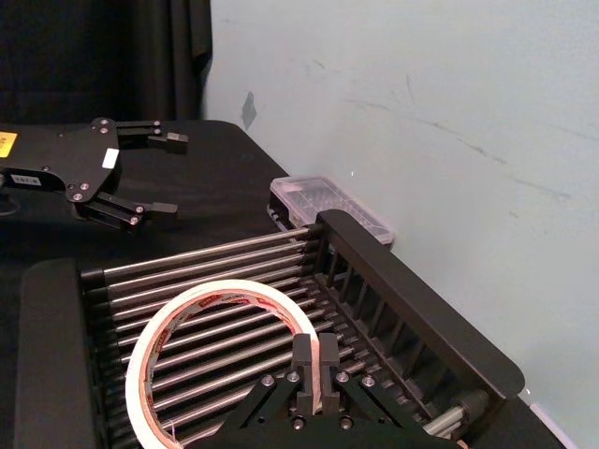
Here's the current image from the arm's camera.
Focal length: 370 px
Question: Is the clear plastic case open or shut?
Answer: The clear plastic case is shut.

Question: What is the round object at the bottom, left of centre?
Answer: It is a roll of tape.

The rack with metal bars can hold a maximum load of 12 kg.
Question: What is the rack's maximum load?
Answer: 12 kg

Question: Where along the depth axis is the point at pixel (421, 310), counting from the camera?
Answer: 26.8 cm

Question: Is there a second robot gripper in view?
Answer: Yes, on the left.

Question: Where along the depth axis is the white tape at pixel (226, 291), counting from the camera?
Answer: 19.6 cm

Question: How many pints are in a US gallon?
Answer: 8 pints

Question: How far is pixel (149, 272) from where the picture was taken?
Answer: 30.1 cm

